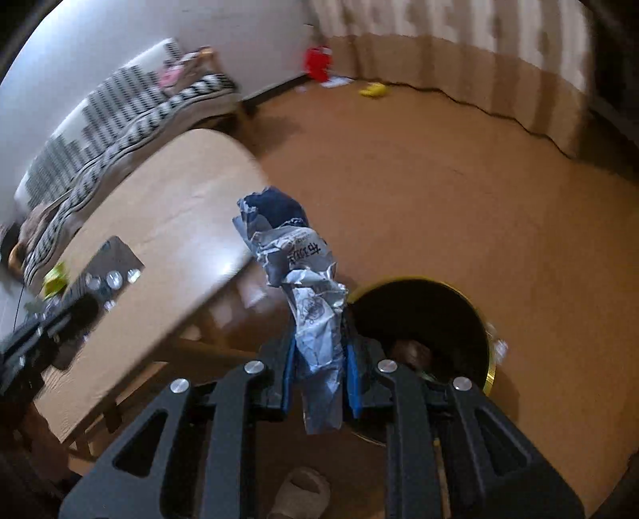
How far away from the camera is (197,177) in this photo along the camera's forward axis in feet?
0.948

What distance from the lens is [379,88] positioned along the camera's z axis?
1.256 meters

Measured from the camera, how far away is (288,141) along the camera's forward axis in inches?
46.39

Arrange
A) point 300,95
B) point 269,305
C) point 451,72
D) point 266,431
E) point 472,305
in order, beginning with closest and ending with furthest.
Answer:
point 472,305 < point 266,431 < point 269,305 < point 451,72 < point 300,95

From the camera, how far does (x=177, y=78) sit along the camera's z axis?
84.4cm

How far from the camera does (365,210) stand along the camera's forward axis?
778 millimetres

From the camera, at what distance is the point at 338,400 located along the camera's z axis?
91 millimetres

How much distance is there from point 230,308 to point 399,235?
0.549 m

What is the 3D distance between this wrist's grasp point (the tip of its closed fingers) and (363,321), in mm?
306

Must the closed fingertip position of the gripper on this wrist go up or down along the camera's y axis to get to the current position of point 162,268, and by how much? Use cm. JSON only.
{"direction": "up", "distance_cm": 2.9}

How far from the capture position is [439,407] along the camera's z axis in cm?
6.1

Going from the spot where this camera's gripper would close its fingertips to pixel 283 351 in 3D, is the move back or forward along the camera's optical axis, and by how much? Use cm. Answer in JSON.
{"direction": "back", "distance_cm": 4.3}

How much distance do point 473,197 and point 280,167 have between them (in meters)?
0.809

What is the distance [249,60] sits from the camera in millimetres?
1395

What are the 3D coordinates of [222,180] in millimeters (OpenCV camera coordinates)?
(-115, -96, 262)

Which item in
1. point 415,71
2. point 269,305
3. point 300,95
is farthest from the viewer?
point 300,95

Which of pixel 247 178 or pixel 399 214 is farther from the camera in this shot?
pixel 399 214

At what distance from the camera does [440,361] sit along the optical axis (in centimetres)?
43.6

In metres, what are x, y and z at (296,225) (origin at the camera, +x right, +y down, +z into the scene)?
(-0.011, -0.017, 0.114)

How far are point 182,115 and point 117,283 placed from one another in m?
1.002

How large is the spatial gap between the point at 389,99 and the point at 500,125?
703mm

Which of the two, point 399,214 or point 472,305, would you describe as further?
point 399,214

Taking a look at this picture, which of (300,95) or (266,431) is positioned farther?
(300,95)

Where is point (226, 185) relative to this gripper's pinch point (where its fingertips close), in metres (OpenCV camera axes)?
(-0.106, -0.122, 0.122)

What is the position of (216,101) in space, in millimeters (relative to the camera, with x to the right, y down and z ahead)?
(-491, -753, 895)

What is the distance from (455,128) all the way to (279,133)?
0.963 meters

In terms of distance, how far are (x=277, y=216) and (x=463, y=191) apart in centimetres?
83.4
